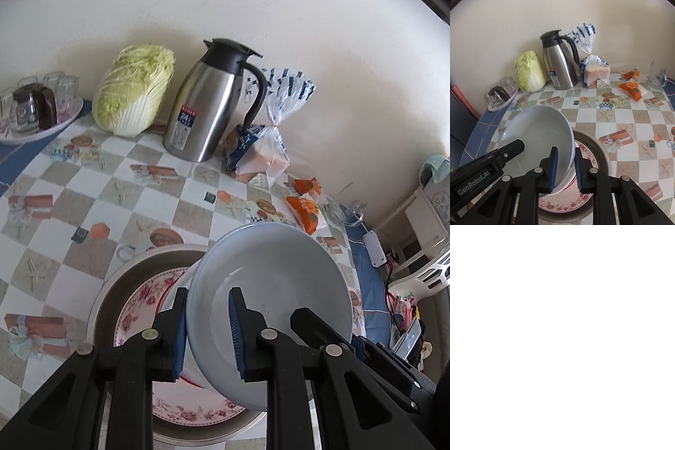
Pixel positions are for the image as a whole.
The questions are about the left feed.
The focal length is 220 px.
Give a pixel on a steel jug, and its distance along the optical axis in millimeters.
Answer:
[209,103], 366 millimeters

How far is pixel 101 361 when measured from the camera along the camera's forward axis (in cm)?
5.9

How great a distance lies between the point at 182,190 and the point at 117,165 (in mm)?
138

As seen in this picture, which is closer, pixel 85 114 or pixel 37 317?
pixel 37 317

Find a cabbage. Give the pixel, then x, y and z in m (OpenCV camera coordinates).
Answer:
(133, 91), at (-0.161, -0.250, 0.314)

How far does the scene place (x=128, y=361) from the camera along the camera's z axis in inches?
2.26

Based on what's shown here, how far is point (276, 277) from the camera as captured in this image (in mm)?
151

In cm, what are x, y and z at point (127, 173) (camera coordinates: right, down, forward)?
(-17.8, -9.8, 36.0)

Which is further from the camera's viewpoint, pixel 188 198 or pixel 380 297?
pixel 380 297

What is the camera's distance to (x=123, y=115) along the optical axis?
34.9 centimetres

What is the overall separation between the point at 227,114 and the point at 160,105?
145 mm

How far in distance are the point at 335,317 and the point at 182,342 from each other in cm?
11.0

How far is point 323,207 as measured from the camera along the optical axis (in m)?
0.600

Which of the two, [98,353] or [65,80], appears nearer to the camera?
[98,353]

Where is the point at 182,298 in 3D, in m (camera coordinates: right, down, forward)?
(-0.021, 0.037, 0.101)

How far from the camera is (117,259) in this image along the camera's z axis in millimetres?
266

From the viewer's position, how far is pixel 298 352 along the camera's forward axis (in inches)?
2.54

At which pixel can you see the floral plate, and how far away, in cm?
(139, 313), 20.2 cm

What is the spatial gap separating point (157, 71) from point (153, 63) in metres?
0.021

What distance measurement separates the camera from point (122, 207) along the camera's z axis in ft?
1.039

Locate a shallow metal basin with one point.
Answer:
[111,296]
